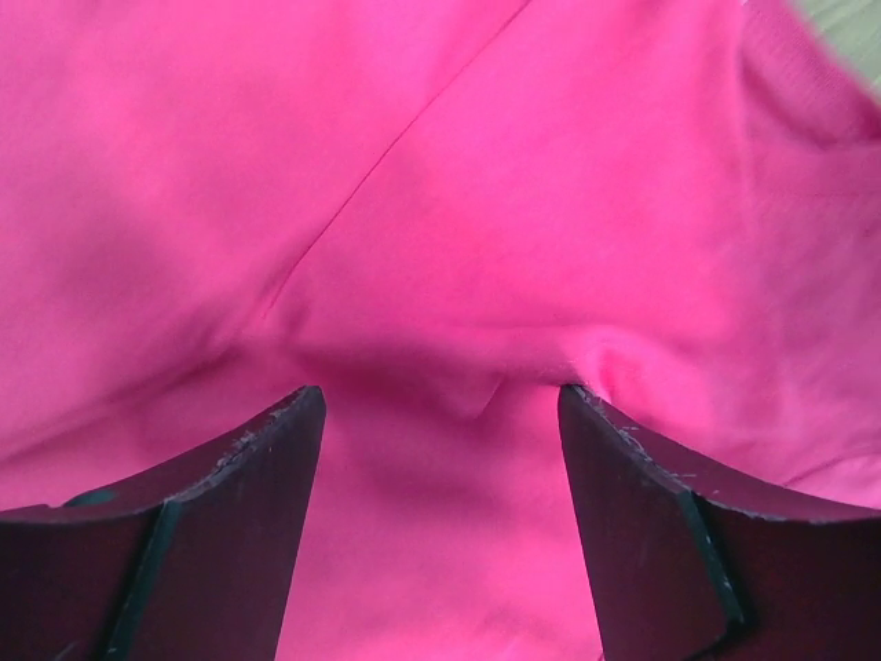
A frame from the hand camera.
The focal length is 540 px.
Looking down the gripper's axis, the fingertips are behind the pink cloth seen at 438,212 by 0.05 m.
